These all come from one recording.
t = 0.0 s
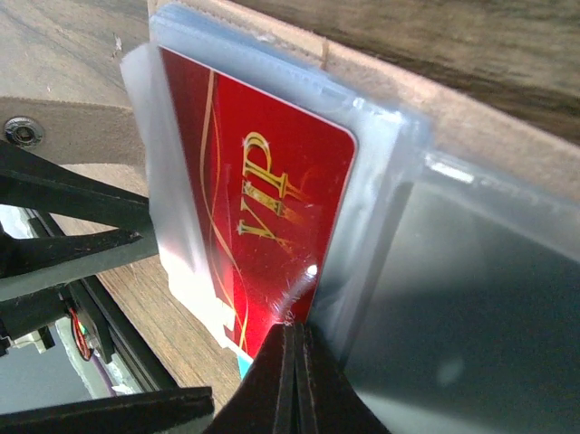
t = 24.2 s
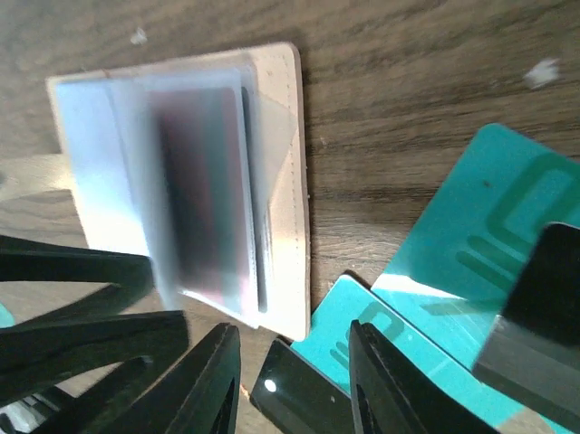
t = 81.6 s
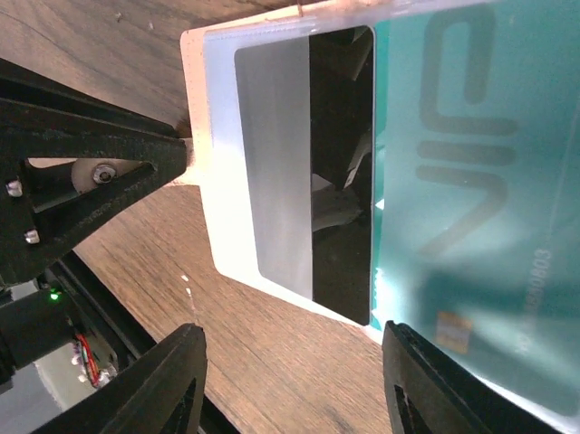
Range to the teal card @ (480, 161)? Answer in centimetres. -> approx. 7.6 cm
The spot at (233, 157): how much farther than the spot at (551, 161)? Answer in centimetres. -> approx. 7.0 cm
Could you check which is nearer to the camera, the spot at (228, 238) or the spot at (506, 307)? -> the spot at (506, 307)
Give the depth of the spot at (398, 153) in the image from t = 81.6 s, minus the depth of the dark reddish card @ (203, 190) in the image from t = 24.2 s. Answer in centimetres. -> -5.1 cm
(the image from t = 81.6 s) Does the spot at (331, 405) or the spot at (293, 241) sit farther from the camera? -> the spot at (331, 405)
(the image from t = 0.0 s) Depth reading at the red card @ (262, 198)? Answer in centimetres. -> approx. 8.1 cm
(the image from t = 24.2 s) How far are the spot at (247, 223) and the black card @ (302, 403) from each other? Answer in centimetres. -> approx. 8.7 cm
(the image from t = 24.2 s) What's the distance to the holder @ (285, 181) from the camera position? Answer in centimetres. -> approx. 12.1 cm
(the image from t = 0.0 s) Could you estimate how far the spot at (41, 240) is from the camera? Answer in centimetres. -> approx. 12.0 cm
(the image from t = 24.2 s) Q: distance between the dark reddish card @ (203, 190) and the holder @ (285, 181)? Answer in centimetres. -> approx. 3.7 cm
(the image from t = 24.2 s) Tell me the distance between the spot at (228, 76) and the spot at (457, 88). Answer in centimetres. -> approx. 7.0 cm
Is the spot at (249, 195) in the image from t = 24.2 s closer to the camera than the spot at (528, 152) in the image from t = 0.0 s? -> nope
